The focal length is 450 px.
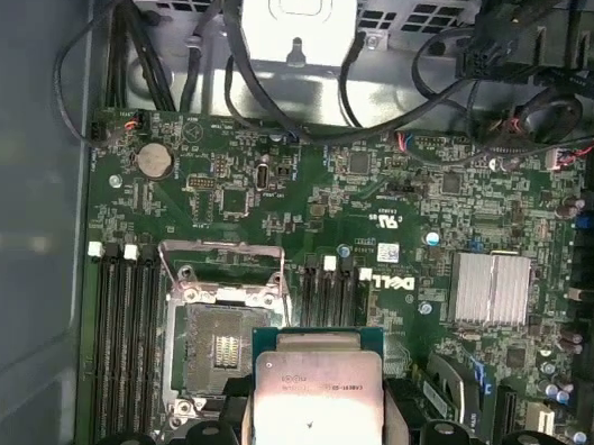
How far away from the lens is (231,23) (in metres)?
0.20

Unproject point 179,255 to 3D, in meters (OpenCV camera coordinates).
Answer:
(-0.072, 0.020, 0.272)

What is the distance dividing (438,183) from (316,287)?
99mm

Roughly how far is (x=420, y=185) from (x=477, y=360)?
0.12 meters

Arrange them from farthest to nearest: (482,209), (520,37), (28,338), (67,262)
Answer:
(482,209) > (67,262) > (28,338) > (520,37)

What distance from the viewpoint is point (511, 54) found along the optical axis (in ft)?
0.63

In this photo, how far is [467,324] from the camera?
0.916ft

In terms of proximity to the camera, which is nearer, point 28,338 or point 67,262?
point 28,338

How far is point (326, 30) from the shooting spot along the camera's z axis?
18.9 centimetres

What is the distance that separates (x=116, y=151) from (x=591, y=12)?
259 mm

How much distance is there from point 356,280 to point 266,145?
99 mm

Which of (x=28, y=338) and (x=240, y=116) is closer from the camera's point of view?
(x=28, y=338)

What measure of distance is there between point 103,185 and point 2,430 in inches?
5.42

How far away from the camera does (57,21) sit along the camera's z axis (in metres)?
0.22

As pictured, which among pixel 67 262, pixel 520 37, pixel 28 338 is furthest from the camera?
pixel 67 262

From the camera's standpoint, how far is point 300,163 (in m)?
0.27

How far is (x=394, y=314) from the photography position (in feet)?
0.91

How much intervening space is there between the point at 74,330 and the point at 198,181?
0.12 meters

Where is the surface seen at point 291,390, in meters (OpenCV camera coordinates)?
(-0.002, 0.054, 0.143)

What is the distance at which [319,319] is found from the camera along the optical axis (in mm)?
274

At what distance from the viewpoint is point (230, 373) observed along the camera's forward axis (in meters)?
0.27

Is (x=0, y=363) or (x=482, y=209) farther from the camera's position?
(x=482, y=209)

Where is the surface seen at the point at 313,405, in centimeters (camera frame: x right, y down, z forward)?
(0.5, 5.9, 14.3)
